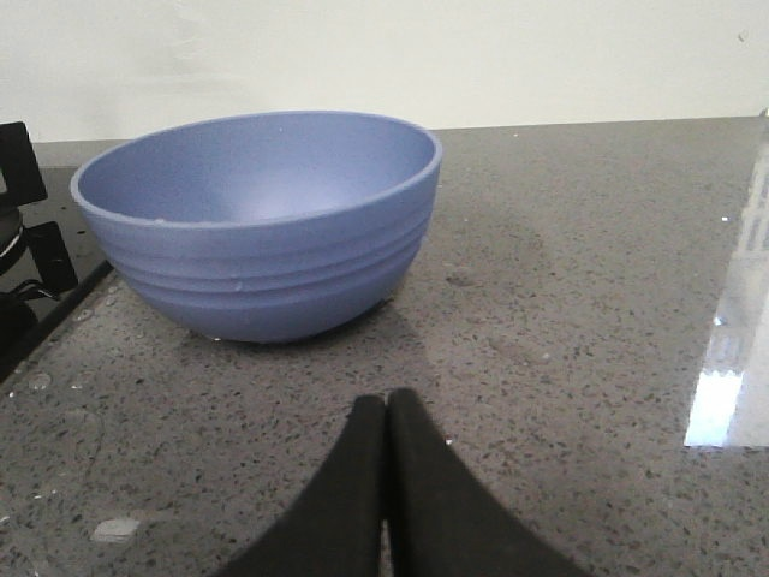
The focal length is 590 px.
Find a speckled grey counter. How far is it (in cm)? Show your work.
Location: (578, 301)
Edge pixels: (47, 348), (703, 348)
Apparent size = 703 - 47 = 656 px
True size ~ 27.6 cm
Distance from the camera = focal length * true size / apparent size = 590 * 27.6 / 656 = 24.8 cm
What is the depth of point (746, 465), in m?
0.186
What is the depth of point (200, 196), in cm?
29.9
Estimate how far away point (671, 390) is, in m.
0.218
